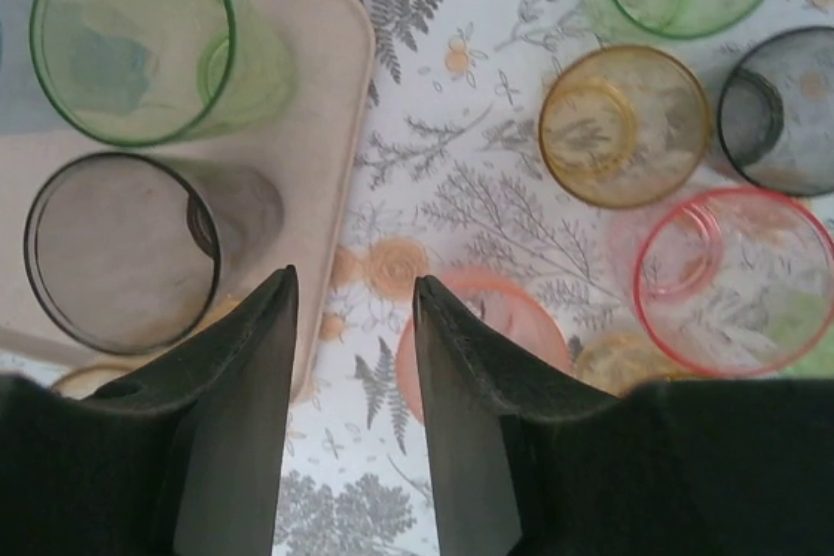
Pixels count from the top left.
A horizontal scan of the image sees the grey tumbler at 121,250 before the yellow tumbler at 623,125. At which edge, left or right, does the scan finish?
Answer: right
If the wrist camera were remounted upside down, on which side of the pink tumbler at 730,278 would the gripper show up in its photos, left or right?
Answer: right
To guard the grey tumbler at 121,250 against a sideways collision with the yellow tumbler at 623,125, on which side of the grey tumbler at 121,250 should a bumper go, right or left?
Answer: right
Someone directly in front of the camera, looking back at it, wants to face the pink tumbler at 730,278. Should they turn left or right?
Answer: left
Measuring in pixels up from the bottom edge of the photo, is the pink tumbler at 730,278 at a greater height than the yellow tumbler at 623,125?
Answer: no
